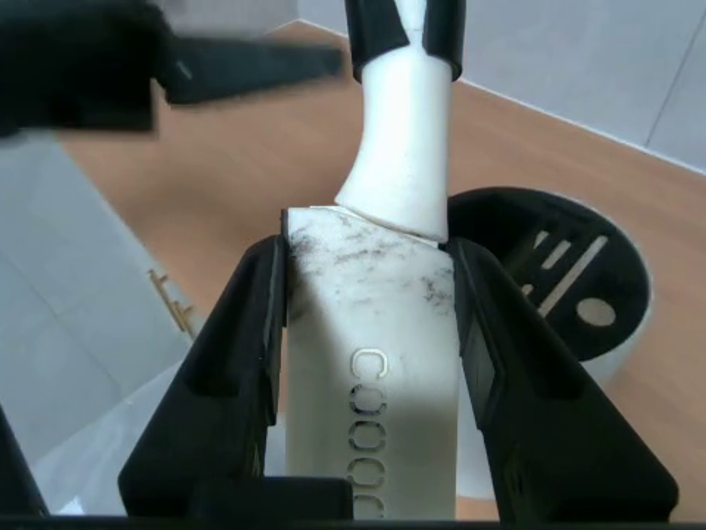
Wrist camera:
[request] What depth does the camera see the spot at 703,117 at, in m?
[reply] 0.608 m
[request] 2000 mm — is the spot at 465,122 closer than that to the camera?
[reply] Yes
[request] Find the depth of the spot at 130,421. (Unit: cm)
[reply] 130.3 cm
